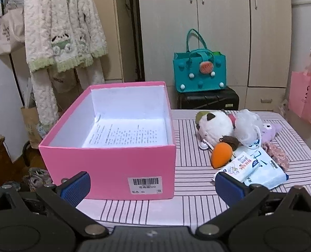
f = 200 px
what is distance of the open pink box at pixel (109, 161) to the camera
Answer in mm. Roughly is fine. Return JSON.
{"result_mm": 248}

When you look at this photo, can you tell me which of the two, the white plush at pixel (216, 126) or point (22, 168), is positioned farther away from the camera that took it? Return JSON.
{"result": "point (22, 168)"}

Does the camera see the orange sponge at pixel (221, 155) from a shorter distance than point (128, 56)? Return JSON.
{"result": true}

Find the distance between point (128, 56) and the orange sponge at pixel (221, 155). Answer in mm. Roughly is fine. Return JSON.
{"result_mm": 1141}

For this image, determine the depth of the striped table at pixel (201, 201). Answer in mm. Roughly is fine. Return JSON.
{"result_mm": 284}

